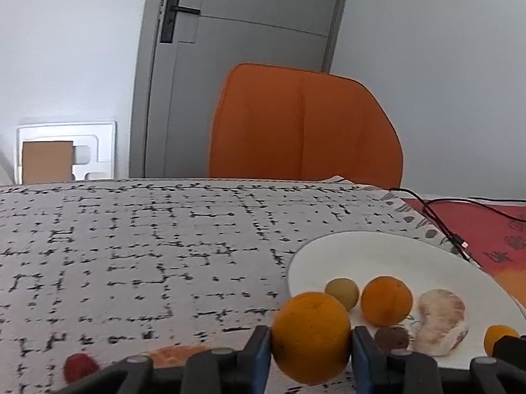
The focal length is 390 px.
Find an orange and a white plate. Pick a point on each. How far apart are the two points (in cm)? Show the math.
Orange: at (310, 331), depth ≈ 13.4 cm
White plate: at (358, 256), depth ≈ 36.0 cm
Gap across the image ≈ 4.8 cm
Depth gap = 36.0 - 13.4 = 22.6 cm
Distance = √(gap across the image² + depth gap²) = √(4.8² + 22.6²) = 23.1 cm
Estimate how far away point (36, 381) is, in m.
0.186
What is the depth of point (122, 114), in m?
1.461
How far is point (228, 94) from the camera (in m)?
0.693
